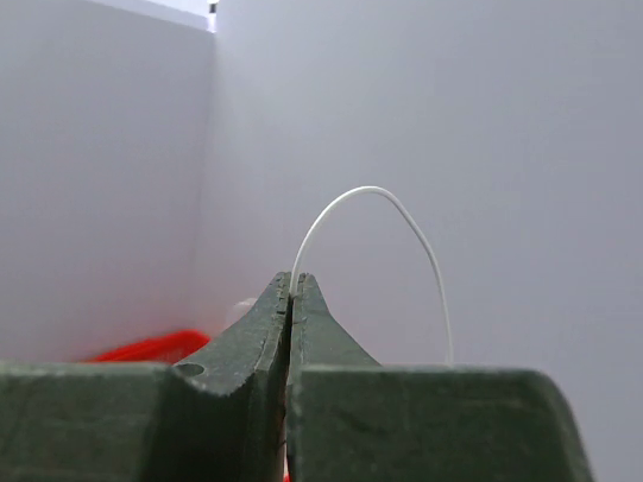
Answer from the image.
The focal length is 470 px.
the spot at pixel (390, 65) observed depth: 69.1 cm.
Euclidean the spot at pixel (137, 266)–the spot at pixel (301, 31): 55.2 cm.
camera range to the spot at pixel (137, 266): 93.4 cm.
deeper object, the spot at pixel (487, 305) vs the spot at pixel (224, 271): The spot at pixel (224, 271).
camera range to the spot at pixel (521, 94): 58.3 cm.
